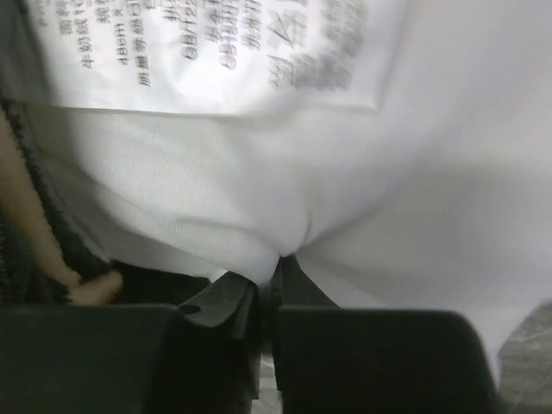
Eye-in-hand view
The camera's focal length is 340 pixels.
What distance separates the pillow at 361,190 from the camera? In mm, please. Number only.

126

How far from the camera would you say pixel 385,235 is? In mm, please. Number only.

136

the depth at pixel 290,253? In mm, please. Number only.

125

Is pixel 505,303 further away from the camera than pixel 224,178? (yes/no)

yes

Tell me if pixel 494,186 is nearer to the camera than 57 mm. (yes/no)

no

